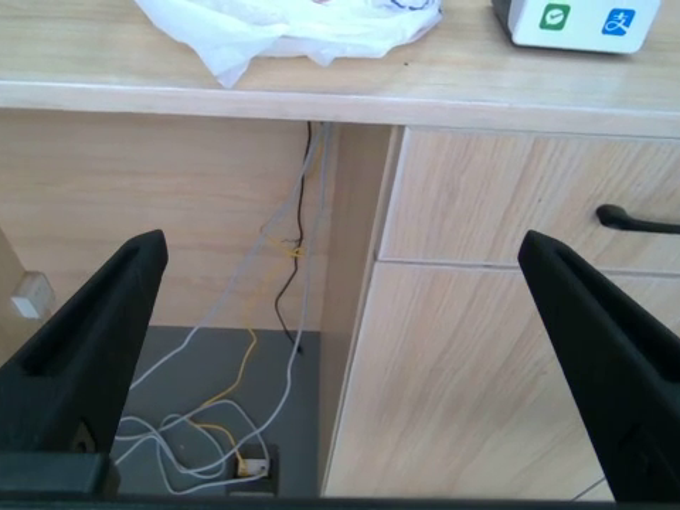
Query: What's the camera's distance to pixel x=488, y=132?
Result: 13.5 in
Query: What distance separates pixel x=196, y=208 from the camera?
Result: 40.1 in
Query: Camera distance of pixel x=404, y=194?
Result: 14.9 in
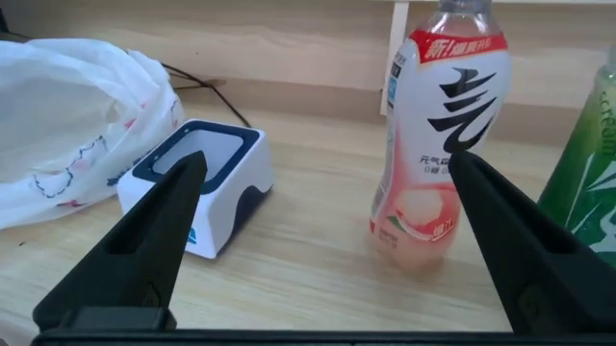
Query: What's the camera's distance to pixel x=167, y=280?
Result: 3.4 in
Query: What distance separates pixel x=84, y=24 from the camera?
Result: 26.9 in
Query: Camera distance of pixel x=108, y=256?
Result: 2.9 in
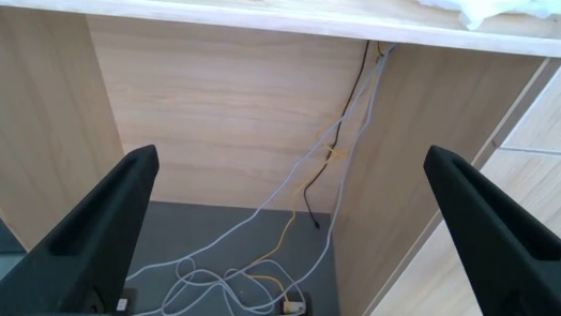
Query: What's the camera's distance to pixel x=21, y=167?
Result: 27.6 in
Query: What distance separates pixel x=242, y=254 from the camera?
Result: 49.0 in
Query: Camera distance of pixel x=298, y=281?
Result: 45.3 in
